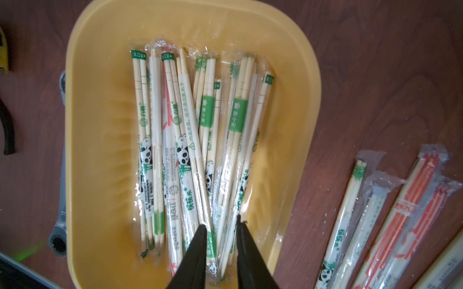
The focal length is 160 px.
With the gripper as reference, the storage box located at 99,112 sits to the left.
The depth of the storage box located at 99,112 is 0.142 m.
